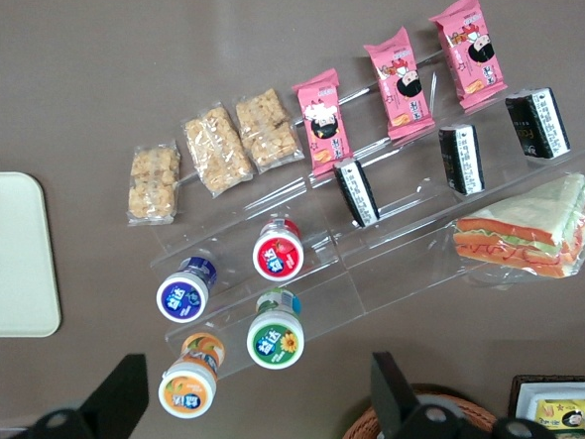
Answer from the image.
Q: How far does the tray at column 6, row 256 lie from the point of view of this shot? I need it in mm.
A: Maybe 588mm.
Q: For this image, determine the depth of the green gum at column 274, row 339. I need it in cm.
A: Its depth is about 36.6cm.
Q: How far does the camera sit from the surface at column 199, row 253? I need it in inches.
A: It's roughly 23.0in from the lens.
